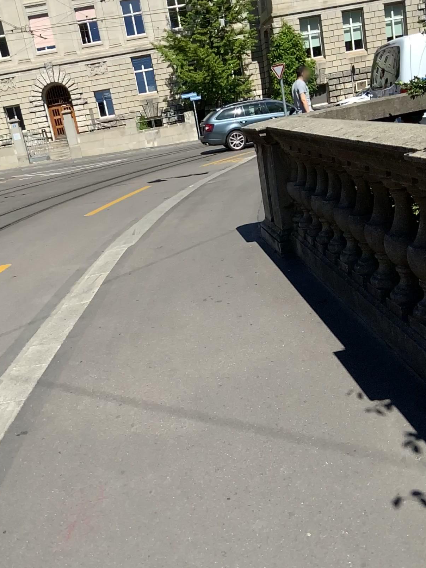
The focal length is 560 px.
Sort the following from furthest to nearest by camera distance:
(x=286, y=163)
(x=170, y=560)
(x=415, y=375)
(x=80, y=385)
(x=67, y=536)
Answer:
1. (x=286, y=163)
2. (x=80, y=385)
3. (x=415, y=375)
4. (x=67, y=536)
5. (x=170, y=560)

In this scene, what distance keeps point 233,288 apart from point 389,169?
202 centimetres

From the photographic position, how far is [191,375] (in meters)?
2.98

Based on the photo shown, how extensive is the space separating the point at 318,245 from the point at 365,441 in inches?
83.4

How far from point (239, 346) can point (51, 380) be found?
1094mm

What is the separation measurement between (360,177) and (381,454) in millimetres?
1407

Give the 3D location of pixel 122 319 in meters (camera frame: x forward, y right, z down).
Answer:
(3.97, -0.64, 0.25)

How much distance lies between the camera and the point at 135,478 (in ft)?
7.30

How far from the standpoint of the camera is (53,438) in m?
2.64

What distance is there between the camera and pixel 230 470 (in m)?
2.15

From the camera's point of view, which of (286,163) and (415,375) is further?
(286,163)

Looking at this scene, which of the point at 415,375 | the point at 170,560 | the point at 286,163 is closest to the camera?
the point at 170,560

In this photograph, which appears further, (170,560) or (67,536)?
(67,536)

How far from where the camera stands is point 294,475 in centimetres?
205

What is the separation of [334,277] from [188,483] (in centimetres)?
199

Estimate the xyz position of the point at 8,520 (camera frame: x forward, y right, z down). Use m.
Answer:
(2.14, -0.78, 0.90)

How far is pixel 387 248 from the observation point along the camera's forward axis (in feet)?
8.98

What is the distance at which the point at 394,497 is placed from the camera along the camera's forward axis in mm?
1853

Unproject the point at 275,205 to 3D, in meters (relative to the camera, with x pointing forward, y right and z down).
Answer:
(4.86, 0.54, -0.67)

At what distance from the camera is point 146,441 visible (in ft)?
8.07

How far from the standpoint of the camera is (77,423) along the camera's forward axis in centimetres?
273

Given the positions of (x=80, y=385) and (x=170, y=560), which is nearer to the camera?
(x=170, y=560)

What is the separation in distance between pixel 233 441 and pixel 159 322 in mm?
1585
